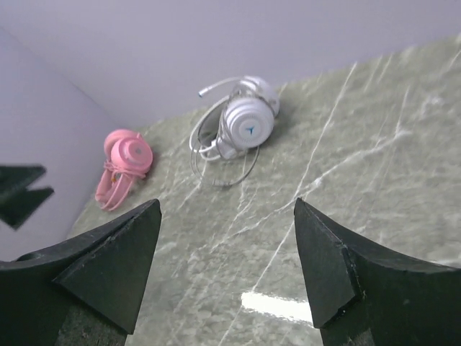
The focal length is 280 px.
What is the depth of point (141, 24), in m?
0.63
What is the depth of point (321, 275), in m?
0.10
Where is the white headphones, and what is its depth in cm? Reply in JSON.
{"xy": [238, 124], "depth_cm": 51.3}
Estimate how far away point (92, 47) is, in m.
0.73
